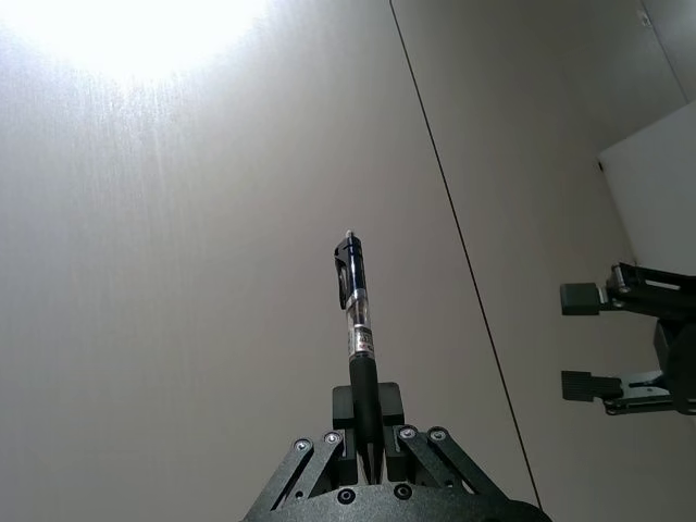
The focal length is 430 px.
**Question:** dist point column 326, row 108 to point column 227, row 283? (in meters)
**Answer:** approximately 0.281 m

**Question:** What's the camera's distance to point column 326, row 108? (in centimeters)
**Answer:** approximately 58.4 cm

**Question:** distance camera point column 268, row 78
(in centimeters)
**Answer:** approximately 55.3 cm

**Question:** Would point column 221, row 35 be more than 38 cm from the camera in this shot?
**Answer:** yep

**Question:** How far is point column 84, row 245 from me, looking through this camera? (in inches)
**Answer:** approximately 15.9 in

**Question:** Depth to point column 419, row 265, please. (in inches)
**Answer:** approximately 22.7 in

